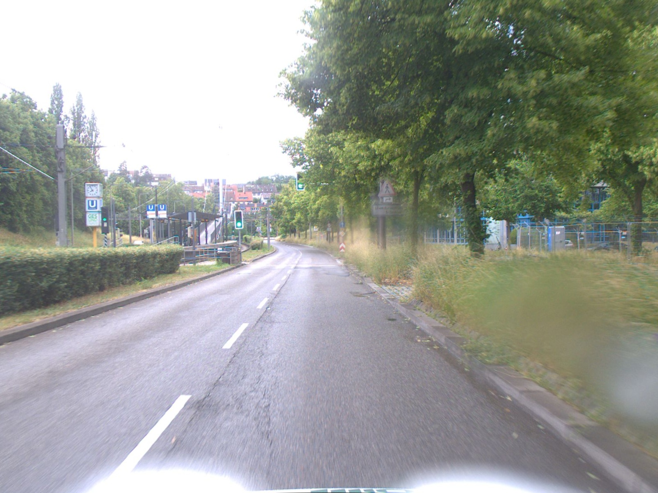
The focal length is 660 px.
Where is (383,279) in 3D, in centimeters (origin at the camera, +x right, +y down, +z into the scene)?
(199, 118, 2439)

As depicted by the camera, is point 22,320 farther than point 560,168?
No

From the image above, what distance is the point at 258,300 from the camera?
17.9 metres

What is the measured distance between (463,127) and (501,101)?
3.30ft

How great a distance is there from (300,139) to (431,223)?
8477 mm

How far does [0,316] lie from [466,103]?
985 centimetres

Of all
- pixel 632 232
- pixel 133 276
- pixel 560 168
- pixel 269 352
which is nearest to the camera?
pixel 269 352

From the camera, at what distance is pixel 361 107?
46.8ft

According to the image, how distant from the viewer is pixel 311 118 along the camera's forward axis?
14.2 meters

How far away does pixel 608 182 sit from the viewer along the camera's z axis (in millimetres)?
32567

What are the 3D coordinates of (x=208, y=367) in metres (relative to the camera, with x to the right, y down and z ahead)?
(-1.49, 1.43, 8.23)

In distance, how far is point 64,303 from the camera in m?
16.3

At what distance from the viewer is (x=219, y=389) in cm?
695

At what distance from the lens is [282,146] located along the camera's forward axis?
36.3m

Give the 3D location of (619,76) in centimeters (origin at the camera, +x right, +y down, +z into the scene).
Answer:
(624, -348, 1422)

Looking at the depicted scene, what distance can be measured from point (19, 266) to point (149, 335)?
3926 mm

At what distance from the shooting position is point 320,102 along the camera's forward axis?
14662 mm

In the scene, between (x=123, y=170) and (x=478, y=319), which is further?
(x=123, y=170)

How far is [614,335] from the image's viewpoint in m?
4.94

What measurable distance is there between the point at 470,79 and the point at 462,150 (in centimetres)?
150

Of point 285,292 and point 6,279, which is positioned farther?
point 285,292

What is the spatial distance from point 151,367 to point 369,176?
17513 millimetres

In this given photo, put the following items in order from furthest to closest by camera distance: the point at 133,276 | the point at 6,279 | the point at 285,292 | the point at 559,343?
1. the point at 133,276
2. the point at 285,292
3. the point at 6,279
4. the point at 559,343
